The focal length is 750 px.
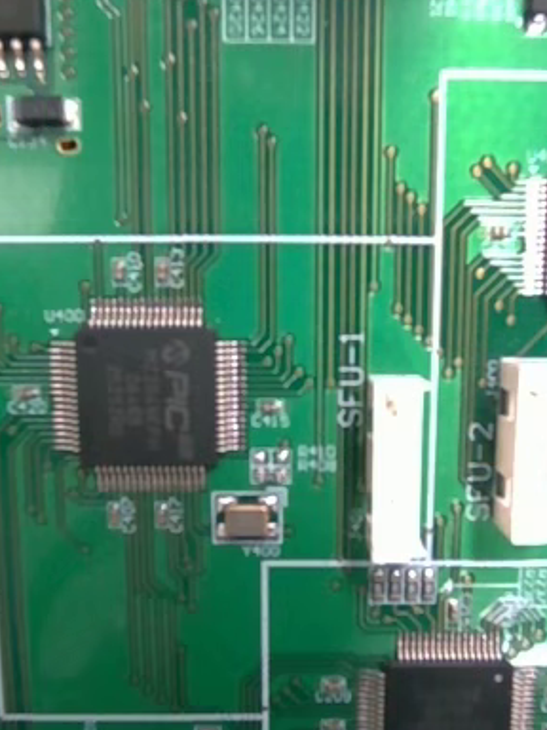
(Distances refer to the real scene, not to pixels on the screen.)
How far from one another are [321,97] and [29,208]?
0.022 m

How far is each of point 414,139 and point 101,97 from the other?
2.2cm

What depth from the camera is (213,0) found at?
5.2cm

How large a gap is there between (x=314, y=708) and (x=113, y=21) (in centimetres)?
5.2

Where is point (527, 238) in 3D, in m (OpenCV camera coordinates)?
(0.018, -0.009, 0.053)

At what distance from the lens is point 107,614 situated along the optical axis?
56 millimetres

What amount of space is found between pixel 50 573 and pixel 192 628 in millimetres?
11

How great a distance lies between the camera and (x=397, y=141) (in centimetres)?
5.3

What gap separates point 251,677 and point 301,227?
0.111ft

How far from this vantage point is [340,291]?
53 mm

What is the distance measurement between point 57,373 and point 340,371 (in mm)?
20

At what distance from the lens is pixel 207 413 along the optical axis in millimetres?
54

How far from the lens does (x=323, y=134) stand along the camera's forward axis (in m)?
0.053

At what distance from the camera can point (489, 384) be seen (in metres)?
0.054

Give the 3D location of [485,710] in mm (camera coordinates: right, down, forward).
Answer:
(16, 27, 55)

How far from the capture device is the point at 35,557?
0.183 ft

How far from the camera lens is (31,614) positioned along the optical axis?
5.6 cm

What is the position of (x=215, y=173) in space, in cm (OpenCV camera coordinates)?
(-0.4, -1.3, 5.3)
